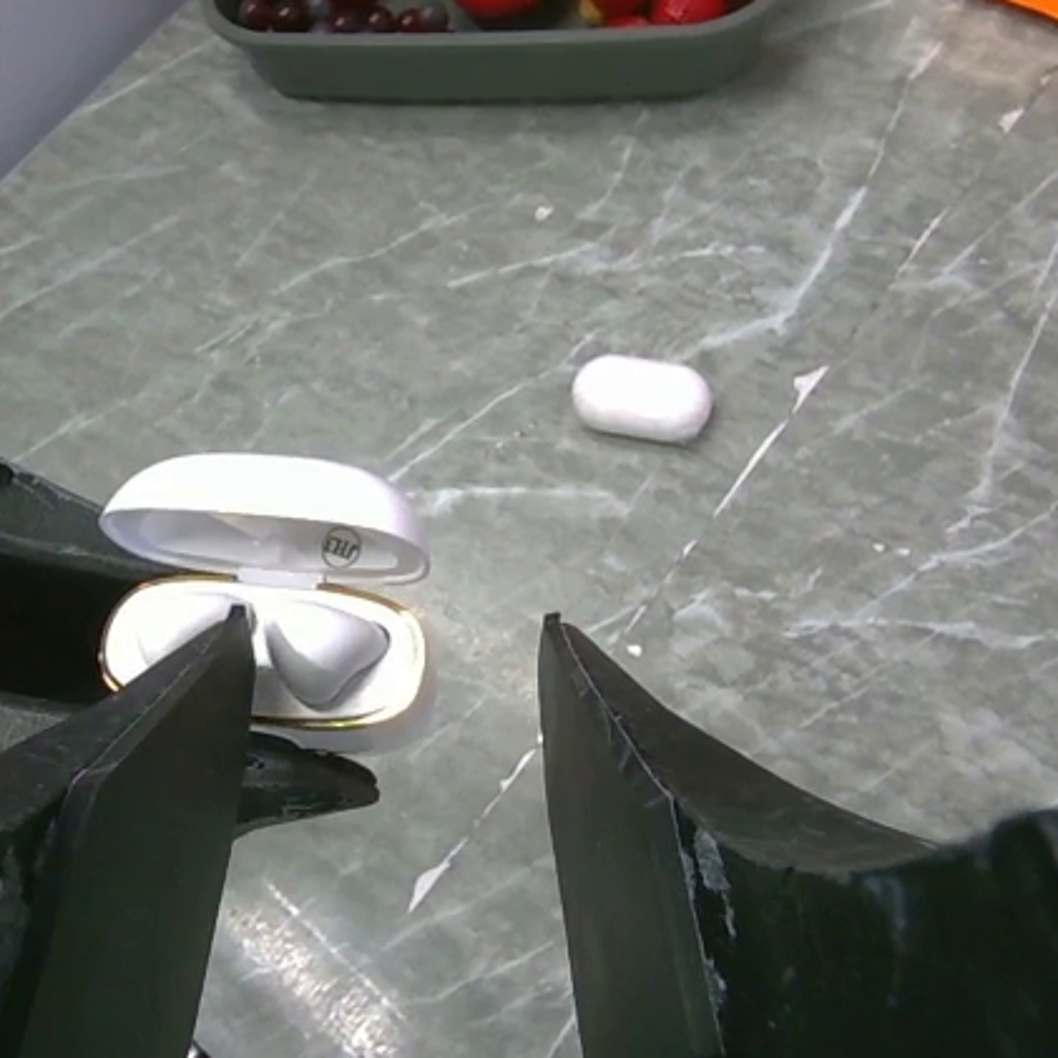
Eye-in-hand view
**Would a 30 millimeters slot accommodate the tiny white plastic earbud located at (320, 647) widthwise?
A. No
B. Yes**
B.

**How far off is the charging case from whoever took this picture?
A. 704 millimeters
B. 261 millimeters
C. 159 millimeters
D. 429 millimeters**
C.

